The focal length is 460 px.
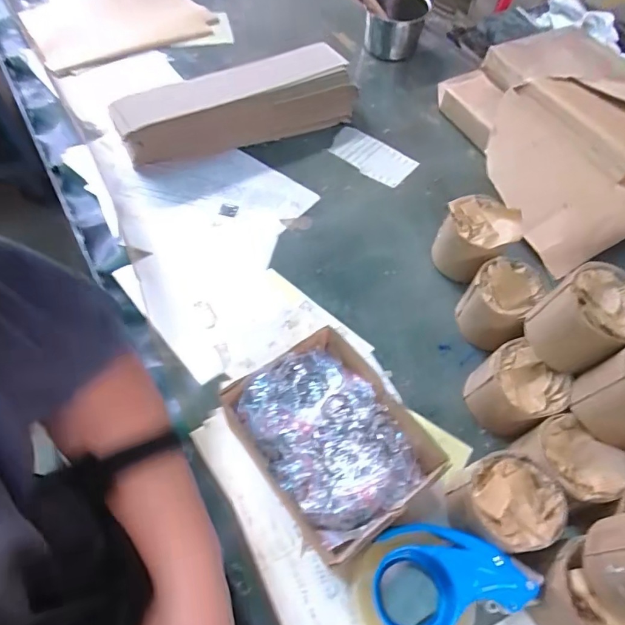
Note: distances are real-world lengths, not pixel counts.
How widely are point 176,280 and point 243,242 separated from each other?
113mm

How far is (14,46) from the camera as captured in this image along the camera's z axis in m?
0.895

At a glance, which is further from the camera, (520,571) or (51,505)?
(520,571)

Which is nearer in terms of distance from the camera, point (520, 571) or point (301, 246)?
point (520, 571)

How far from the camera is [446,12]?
1.574 m

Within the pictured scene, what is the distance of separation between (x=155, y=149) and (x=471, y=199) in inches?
19.12

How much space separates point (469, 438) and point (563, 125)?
1.824ft

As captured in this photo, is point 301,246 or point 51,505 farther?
point 301,246

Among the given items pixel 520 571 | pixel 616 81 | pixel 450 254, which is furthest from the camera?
pixel 616 81

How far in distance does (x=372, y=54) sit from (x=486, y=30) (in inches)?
10.58

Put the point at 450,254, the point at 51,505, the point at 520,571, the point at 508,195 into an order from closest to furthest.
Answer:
the point at 51,505 < the point at 520,571 < the point at 450,254 < the point at 508,195

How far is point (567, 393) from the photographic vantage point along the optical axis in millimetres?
502

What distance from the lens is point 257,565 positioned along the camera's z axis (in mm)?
452

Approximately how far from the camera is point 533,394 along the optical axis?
51.0 cm

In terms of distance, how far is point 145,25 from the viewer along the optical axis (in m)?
1.081

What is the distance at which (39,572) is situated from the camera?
7.66 inches

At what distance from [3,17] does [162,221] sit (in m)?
0.656

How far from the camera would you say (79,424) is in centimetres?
30.4

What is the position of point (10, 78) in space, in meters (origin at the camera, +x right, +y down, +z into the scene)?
(-0.569, -0.438, 0.869)

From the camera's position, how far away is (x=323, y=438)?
45.7 centimetres

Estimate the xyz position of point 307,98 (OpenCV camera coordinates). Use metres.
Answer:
(-0.010, -0.360, 0.794)

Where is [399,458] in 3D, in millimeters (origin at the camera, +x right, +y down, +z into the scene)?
(90, 152, 467)

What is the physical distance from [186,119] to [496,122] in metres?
0.497
